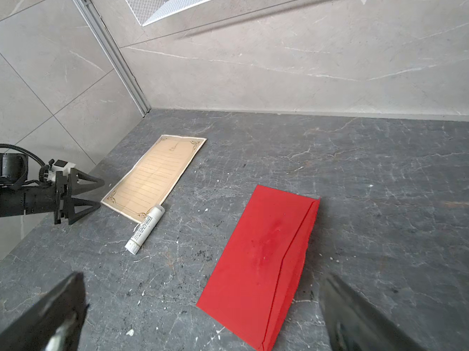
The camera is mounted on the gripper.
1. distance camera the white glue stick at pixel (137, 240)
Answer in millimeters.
Around 454 mm.
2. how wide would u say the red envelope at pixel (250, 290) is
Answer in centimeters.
Around 11.9 cm.
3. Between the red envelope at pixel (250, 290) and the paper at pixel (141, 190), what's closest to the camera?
The red envelope.
